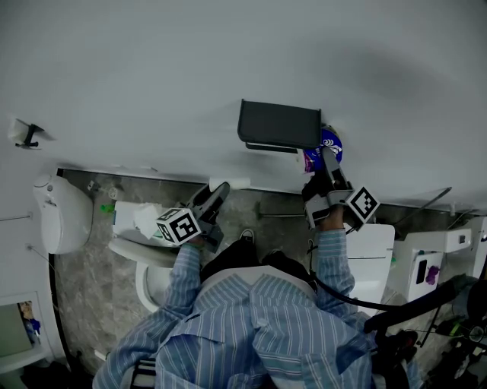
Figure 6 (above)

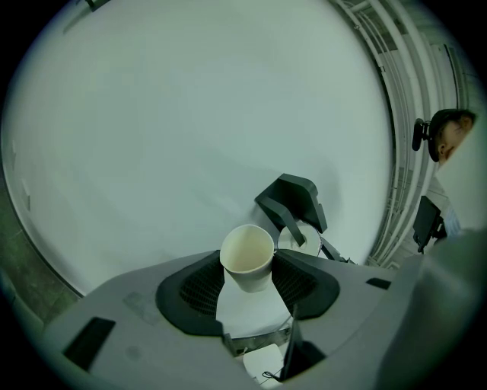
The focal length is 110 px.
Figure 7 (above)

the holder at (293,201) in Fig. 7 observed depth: 30.1cm
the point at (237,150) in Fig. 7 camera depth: 22.3cm
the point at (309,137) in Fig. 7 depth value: 27.2cm
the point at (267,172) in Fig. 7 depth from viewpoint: 25.9cm
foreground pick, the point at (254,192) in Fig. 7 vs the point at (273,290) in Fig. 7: the point at (254,192) in Fig. 7
